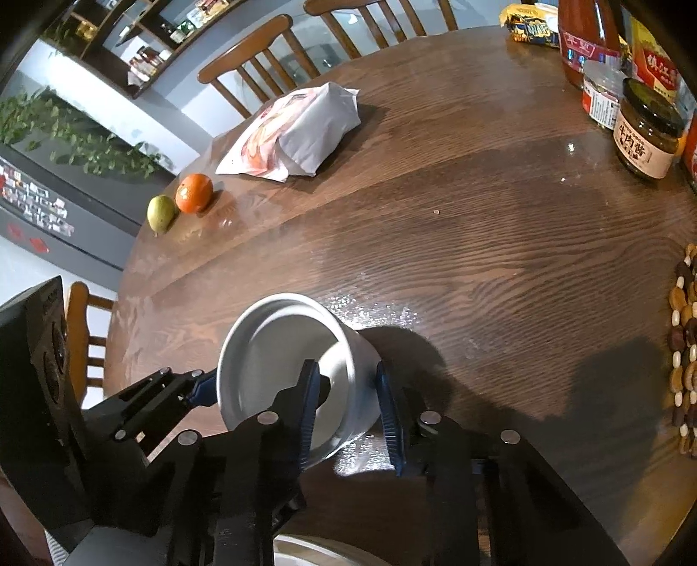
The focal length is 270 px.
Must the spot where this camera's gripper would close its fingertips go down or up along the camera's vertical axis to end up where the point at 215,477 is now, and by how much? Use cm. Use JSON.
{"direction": "down", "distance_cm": 1.7}

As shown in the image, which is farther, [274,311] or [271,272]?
[271,272]

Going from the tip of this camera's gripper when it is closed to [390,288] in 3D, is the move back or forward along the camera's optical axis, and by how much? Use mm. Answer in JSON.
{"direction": "forward", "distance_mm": 42}

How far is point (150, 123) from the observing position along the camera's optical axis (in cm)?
81.3

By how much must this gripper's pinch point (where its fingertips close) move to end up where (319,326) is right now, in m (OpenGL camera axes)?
(-0.017, 0.020, -0.025)

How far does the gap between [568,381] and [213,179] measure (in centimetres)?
48.9

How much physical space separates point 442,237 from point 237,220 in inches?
9.03

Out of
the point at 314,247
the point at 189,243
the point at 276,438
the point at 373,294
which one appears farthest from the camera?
the point at 189,243

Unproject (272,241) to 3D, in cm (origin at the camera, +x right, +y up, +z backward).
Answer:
(-6.9, 5.3, -24.0)

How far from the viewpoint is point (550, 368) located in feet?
0.367

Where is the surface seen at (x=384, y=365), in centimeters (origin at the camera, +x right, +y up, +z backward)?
(1.7, -2.9, -11.4)

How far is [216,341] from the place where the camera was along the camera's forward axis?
23.7 cm

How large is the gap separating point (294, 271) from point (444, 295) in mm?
119

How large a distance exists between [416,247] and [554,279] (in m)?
0.093

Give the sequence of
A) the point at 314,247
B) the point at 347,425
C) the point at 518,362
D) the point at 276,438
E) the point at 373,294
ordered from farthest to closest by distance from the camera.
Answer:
the point at 314,247
the point at 373,294
the point at 518,362
the point at 347,425
the point at 276,438

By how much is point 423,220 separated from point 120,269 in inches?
66.91

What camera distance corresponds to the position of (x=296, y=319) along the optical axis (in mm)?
144

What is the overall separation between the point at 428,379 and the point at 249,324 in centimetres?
10.5

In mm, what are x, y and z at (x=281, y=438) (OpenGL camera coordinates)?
(-20, -43, -72)

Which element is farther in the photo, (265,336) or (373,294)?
(373,294)

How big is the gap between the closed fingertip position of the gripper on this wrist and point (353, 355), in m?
0.027

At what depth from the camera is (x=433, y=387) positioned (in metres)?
0.140

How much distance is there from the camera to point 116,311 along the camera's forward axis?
1.525 feet

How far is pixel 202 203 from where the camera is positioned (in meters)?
0.322

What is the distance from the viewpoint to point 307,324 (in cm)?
14.9

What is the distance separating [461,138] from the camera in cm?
18.1
